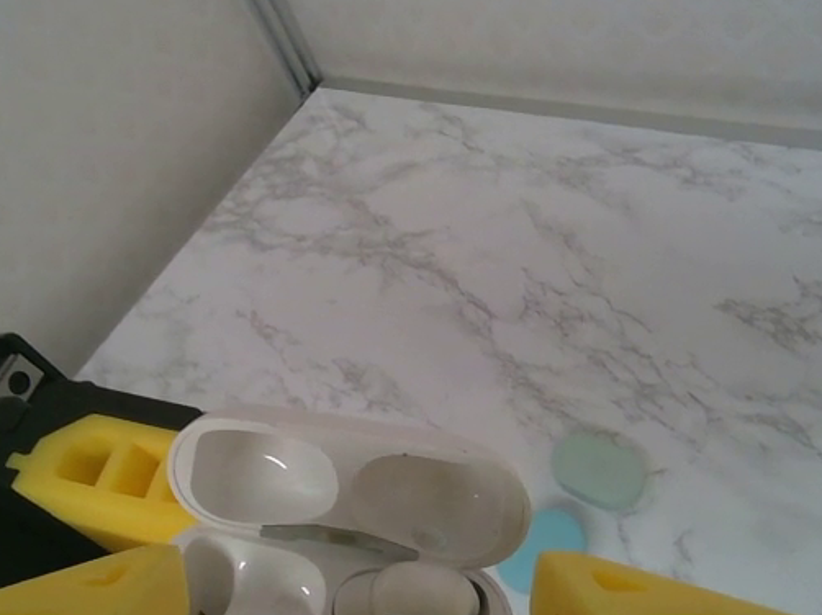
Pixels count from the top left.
In the gripper's forward direction, the gap from the tips to the charging case at <307, 501> measures 1.6 cm.
To bring the fingertips to the earbud at <411, 612>, the gripper must move 0.8 cm right, 0.9 cm down and 0.1 cm forward.
From the fingertips, the distance to the lid at <251, 468> comes to 2.7 cm.
I need to move sideways to line up with the charging case at <307, 501>, and the move is 0.9 cm left.
